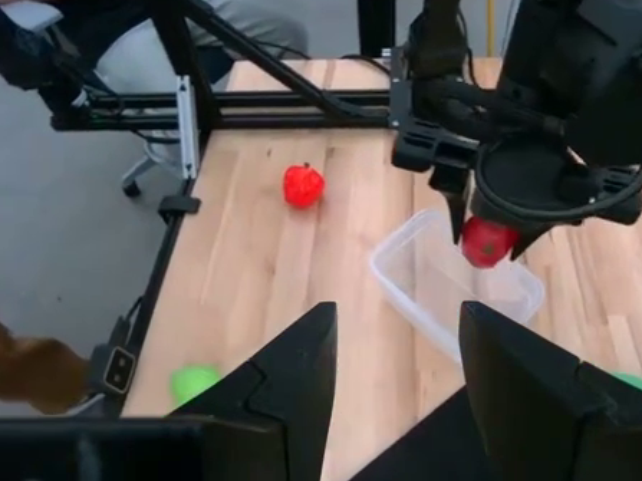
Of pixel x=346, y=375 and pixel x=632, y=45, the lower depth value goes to pixel x=632, y=45.
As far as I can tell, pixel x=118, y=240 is 70.6 in from the camera.
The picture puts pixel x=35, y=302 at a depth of 66.0 in.
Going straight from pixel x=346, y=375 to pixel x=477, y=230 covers 9.8 in.
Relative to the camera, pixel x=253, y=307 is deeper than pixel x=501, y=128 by 11.6 in.
